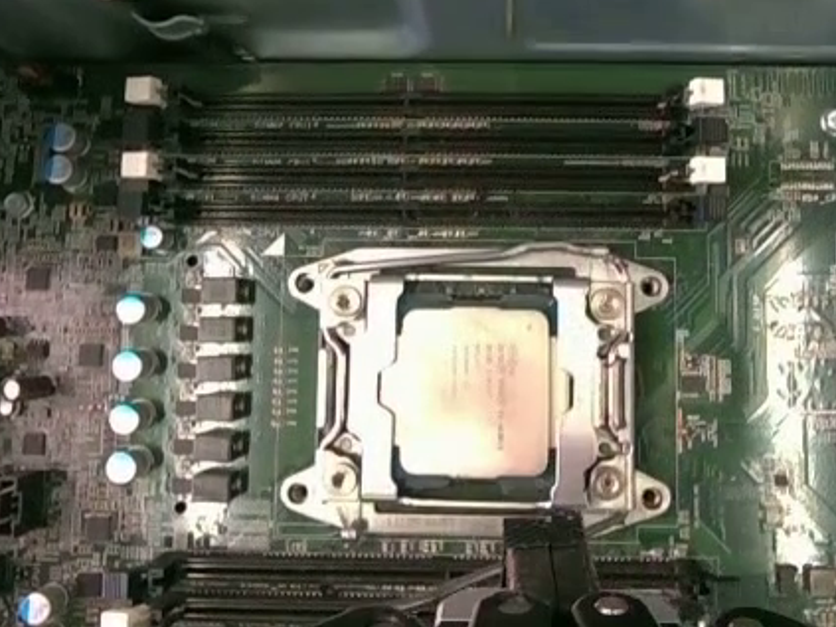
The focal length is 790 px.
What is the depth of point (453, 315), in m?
0.205
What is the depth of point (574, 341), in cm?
20.5
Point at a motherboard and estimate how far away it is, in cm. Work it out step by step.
Pixel: (273, 329)
Opposite edges: (437, 67), (441, 587)
Apparent span = sqrt((441 - 437)**2 + (587 - 67)**2) = 520 px
True span ~ 14.0 cm
Depth = focal length * true span / apparent span = 790 * 14.0 / 520 = 21.3 cm
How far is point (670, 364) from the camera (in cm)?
21.1
